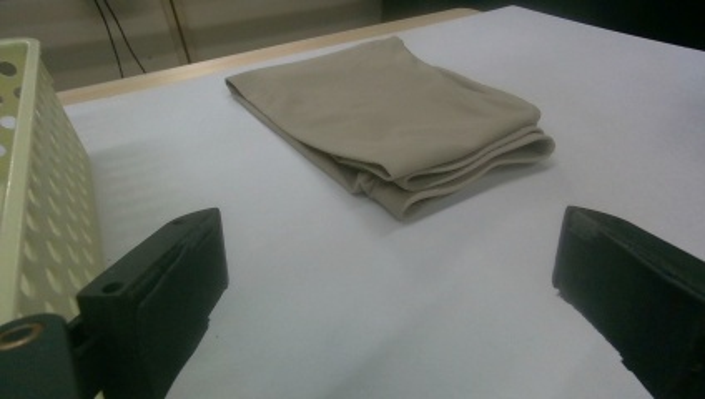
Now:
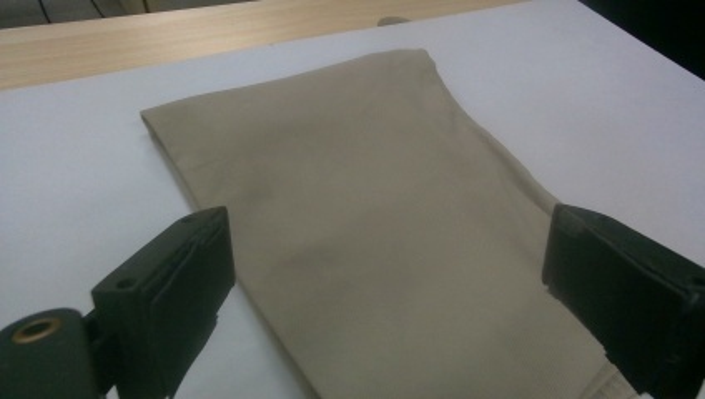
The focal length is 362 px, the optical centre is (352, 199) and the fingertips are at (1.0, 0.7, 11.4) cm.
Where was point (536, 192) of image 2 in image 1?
[473, 85]
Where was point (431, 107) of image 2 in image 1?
[403, 61]
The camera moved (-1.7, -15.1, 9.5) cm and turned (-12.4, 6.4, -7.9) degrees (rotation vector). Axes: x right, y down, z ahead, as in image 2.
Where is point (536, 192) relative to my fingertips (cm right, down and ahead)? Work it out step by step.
In image 1: (473, 85)
Lens distortion: small
Corrected for the turn = (473, 85) rotated by (12.4, -6.4, 7.9) degrees = (459, 14)
Parallax in y = 14 − 192 = -178 px
Pixels from centre = 14 − 199 = -185 px
Depth = (focal length × move down − pixels from centre × move ahead) / parallax = (362 × (-15.1) − (-185) × 9.5) / (-178) = (-5466.2 − (-1757.5)) / (-178) = -3708.7 / (-178) = 20.8 cm
Right of the camera = (x − centre x) × depth / focal length = (536 − 352) × 20.8 / 362 = 10.6 cm
Down from the camera = (y − centre y) × depth / focal length = (192 − 199) × 20.8 / 362 = -0.4 cm
From the fingertips = (right, down, depth) − fingertips = (10.6, -0.4, 20.8) − (1.0, 0.7, 11.4) = (9.6, -1.1, 9.4) cm
Between the fingers? no
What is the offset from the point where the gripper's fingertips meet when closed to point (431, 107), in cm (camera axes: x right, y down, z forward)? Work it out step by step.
In image 1: (403, 61)
Lens distortion: small
Corrected for the turn = (403, 61) rotated by (12.4, -6.4, 7.9) degrees = (392, -29)
Parallax in y = -29 − 107 = -136 px
Pixels from centre = -29 − 199 = -228 px
Depth = (focal length × move down − pixels from centre × move ahead) / parallax = (362 × (-15.1) − (-228) × 9.5) / (-136) = (-5466.2 − (-2166)) / (-136) = -3300.2 / (-136) = 24.3 cm
Right of the camera = (x − centre x) × depth / focal length = (431 − 352) × 24.3 / 362 = 5.3 cm
Down from the camera = (y − centre y) × depth / focal length = (107 − 199) × 24.3 / 362 = -6.2 cm
From the fingertips = (right, down, depth) − fingertips = (5.3, -6.2, 24.3) − (1.0, 0.7, 11.4) = (4.3, -6.9, 12.9) cm
Between the fingers? no
